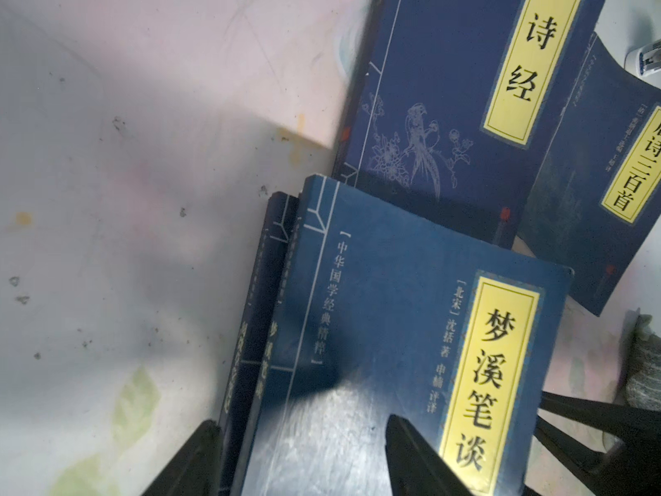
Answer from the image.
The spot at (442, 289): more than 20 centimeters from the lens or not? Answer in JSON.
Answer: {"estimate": false}
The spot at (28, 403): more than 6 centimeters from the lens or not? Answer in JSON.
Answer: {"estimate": true}
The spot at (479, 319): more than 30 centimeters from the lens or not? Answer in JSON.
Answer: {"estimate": false}
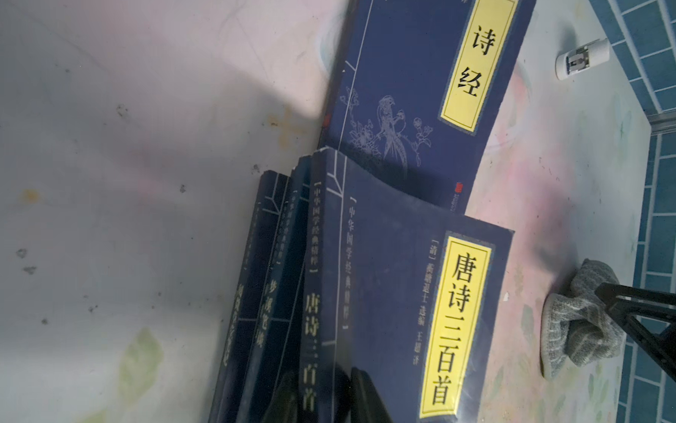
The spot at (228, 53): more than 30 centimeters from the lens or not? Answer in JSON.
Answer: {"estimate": false}
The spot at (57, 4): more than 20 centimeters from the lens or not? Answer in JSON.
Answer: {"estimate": false}
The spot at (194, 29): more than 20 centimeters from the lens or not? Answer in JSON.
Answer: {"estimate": false}
